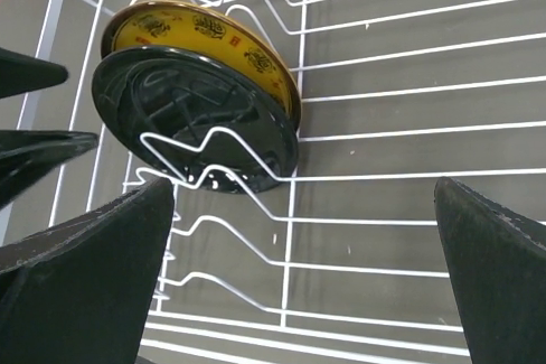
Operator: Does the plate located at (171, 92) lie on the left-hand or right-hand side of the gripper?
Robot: Left
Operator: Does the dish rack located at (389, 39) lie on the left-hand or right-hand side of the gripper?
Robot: Right
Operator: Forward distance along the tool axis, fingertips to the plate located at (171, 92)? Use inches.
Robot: 4.8 in
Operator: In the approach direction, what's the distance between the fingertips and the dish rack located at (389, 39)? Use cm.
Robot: 19.3 cm
